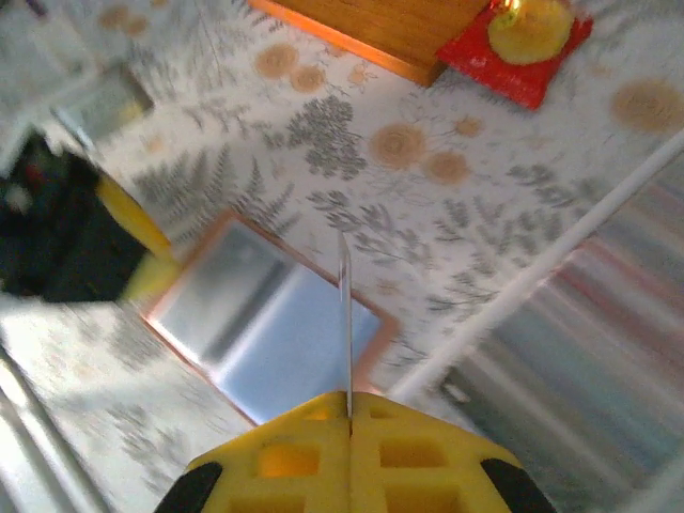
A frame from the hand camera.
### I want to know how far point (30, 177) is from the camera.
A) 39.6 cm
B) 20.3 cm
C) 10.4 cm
B) 20.3 cm

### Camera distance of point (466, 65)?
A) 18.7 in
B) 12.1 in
B) 12.1 in

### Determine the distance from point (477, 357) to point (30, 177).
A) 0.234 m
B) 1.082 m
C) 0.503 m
A) 0.234 m

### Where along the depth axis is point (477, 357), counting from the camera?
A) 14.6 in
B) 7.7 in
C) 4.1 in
B) 7.7 in

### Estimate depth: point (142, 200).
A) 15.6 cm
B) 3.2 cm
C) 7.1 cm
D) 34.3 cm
D) 34.3 cm

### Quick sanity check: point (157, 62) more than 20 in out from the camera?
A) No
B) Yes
A) No

